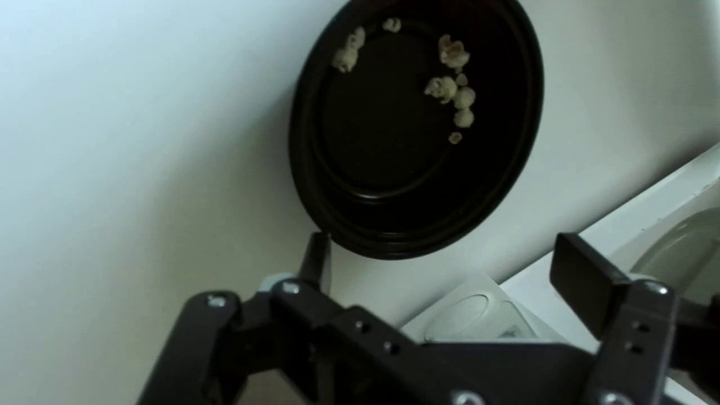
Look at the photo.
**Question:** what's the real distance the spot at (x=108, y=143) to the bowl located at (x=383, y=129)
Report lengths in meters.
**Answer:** About 0.171 m apart.

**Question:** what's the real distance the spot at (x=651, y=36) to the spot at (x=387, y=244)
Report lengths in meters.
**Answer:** About 0.334 m apart.

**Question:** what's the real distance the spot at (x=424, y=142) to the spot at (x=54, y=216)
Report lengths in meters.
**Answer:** About 0.242 m apart.

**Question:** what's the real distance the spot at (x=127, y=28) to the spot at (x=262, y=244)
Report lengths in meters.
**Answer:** About 0.158 m apart.

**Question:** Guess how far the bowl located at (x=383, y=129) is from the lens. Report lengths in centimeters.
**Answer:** 29.2 cm, roughly.

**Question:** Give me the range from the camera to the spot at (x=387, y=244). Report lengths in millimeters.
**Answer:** Somewhere near 283 mm.

